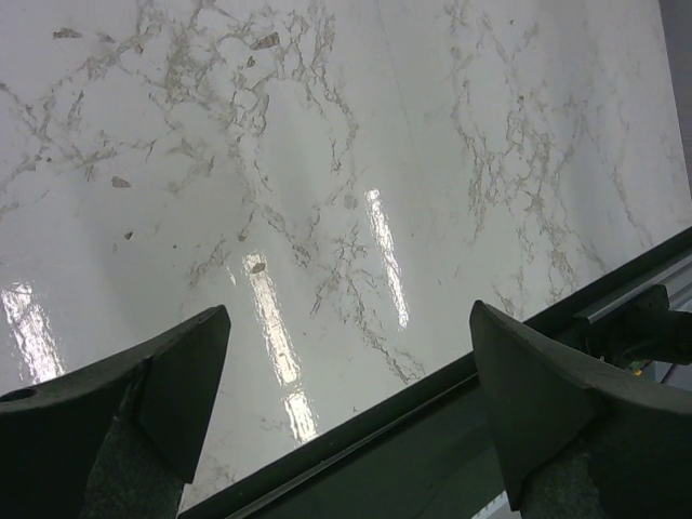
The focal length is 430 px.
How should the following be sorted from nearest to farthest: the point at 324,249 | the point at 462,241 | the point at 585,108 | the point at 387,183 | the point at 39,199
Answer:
the point at 39,199, the point at 324,249, the point at 387,183, the point at 462,241, the point at 585,108

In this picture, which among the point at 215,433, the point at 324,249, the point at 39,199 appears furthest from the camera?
the point at 324,249

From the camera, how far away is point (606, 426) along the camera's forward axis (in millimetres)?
70

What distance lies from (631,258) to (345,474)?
1.541 ft

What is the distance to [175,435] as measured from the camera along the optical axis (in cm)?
10.5

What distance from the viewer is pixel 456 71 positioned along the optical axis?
40.7 centimetres

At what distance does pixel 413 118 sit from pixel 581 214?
0.854 feet

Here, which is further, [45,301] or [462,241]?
[462,241]

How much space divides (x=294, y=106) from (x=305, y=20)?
0.234ft

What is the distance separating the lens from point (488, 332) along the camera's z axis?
13.0 centimetres

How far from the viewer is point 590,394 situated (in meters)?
0.075

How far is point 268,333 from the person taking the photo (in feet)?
1.014

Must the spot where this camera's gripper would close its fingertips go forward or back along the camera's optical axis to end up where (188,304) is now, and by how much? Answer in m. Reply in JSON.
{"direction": "forward", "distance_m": 0.133}

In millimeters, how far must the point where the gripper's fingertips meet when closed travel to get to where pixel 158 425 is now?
71

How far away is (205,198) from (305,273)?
90 millimetres

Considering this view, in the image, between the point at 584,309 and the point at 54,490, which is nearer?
the point at 54,490

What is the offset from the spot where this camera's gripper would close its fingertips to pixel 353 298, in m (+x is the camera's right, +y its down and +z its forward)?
(0.002, 0.012, 0.195)

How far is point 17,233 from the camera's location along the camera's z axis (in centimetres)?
23.7

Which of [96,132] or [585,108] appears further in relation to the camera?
[585,108]

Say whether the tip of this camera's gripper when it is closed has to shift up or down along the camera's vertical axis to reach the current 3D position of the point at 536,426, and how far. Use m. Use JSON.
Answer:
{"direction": "down", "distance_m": 0.019}

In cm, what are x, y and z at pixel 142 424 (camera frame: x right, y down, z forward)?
(-4.4, 3.4, 8.8)

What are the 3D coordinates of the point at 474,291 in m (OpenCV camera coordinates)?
(0.118, 0.029, 0.412)

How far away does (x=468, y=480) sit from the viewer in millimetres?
396

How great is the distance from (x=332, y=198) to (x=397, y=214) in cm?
6.4

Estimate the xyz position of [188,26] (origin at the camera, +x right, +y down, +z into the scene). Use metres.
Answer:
(-0.111, -0.160, 0.286)

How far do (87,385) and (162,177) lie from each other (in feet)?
0.735

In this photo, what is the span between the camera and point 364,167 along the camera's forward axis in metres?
0.353
